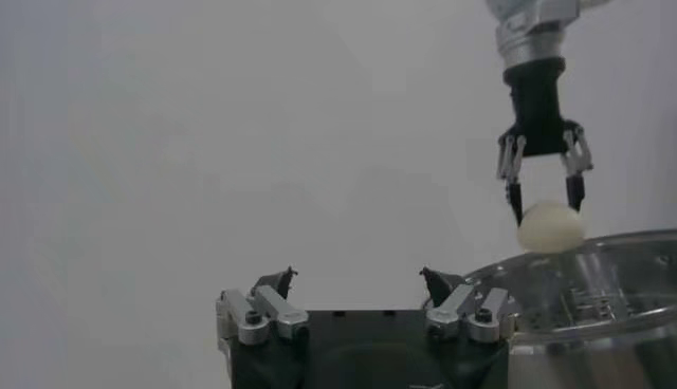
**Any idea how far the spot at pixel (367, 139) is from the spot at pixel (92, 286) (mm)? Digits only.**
578

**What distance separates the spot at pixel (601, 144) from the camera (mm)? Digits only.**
728

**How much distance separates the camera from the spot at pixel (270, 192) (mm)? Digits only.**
661

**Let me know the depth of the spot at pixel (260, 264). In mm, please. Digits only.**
649

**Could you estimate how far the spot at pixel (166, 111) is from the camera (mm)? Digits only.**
655

